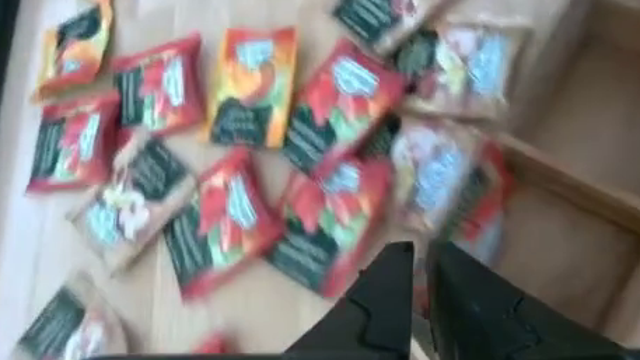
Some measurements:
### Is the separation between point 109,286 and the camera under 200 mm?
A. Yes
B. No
B

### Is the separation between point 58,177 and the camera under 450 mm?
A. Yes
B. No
A

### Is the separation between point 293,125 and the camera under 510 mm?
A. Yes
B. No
A

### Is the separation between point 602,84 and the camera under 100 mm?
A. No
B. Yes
A

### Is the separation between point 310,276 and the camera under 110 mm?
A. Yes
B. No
B

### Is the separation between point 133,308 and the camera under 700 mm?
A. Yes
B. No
A

